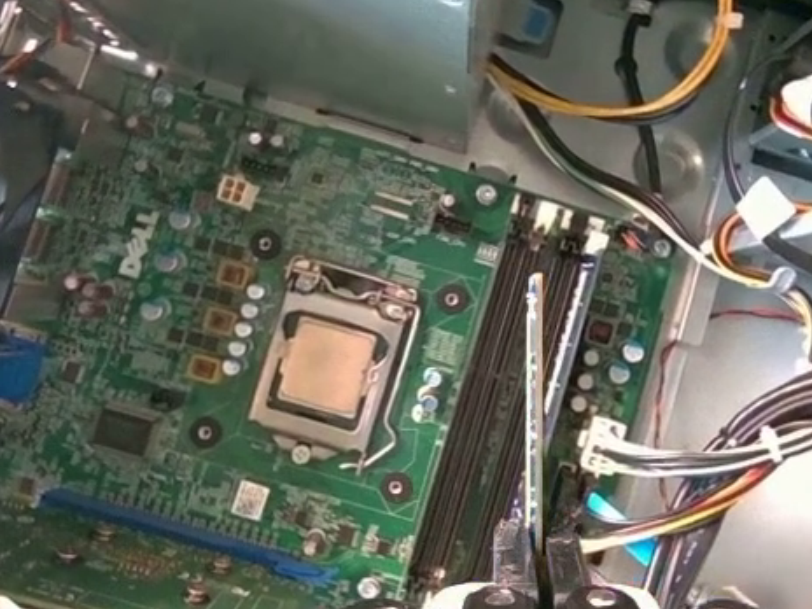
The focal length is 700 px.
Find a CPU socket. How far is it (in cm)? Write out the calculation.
Location: (340, 349)
Endpoints: (314, 455), (363, 273)
Span in pixels = sqrt((363 - 314)^2 + (455 - 273)^2) = 188 px
Physical span: about 7.2 cm
Depth = focal length * physical span / span in pixels = 700 * 7.2 / 188 = 26.8 cm
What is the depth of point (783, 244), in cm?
21.4
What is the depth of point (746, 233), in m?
0.24
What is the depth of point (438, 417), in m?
0.27
